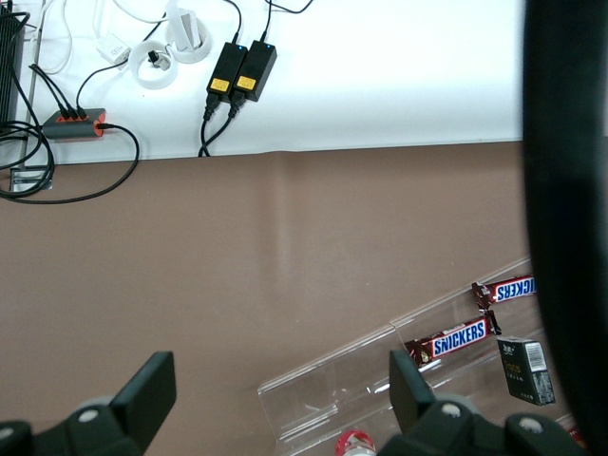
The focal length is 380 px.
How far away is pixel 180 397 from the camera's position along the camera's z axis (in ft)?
1.813

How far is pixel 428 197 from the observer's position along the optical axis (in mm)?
644

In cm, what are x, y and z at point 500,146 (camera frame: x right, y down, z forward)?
(34.2, -14.1, 68.1)

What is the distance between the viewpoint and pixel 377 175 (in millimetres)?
663

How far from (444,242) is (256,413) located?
38.9 centimetres

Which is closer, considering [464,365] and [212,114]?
[464,365]

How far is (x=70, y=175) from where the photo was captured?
0.668 meters

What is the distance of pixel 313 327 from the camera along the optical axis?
574mm

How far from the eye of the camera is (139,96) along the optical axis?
67.2 centimetres

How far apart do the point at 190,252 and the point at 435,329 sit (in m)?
0.401

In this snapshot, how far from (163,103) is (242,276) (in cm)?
34.4

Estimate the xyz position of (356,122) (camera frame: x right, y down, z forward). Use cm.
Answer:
(8.4, -18.6, 67.9)

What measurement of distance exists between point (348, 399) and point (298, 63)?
57.6 cm

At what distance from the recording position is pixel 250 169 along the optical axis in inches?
26.13

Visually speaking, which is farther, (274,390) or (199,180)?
(199,180)

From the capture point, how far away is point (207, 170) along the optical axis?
0.664 metres

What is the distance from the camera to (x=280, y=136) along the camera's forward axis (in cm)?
67.6

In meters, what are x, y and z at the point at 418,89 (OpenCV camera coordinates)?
(0.195, -0.244, 0.679)

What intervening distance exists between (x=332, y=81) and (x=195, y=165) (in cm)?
29.1

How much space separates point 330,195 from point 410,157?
168 millimetres
